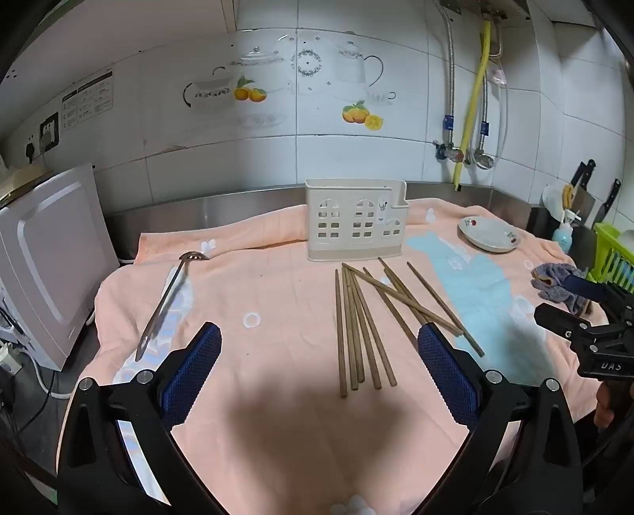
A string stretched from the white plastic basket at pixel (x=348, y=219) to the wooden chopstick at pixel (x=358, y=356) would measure 24 centimetres.
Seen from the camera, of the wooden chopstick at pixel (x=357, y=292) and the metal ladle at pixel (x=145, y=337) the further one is the wooden chopstick.
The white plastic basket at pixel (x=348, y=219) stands 14 centimetres high.
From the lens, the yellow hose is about 50 centimetres away.
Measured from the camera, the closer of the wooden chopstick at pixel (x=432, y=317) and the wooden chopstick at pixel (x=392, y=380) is the wooden chopstick at pixel (x=392, y=380).
